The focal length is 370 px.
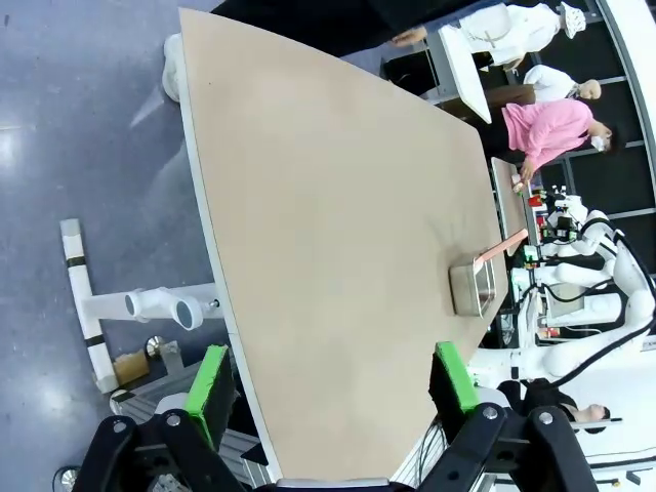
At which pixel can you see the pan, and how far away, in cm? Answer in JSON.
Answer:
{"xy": [474, 288], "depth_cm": 67.7}

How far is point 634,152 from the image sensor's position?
3292 millimetres

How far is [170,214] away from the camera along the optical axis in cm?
117.0

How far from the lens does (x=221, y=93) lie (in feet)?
1.022

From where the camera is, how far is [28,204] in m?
0.784

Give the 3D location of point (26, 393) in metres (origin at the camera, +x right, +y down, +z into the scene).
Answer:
(-0.787, 0.370, 0.692)

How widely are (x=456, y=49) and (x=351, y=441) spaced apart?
1462mm

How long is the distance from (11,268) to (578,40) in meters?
5.439

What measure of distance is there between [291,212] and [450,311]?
1.517ft

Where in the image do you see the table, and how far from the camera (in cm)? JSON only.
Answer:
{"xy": [328, 227], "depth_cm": 41.4}

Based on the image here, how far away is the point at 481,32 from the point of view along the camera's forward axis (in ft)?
4.860

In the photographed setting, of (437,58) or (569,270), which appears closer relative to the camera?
(437,58)

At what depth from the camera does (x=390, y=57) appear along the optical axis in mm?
2873

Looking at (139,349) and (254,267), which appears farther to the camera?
(139,349)

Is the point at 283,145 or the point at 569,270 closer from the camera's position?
the point at 283,145

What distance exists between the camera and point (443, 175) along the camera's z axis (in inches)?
30.71

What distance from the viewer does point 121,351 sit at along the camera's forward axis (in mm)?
969

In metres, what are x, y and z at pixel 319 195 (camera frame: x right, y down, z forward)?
(-0.009, -0.062, 0.408)

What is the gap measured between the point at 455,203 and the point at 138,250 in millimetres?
926
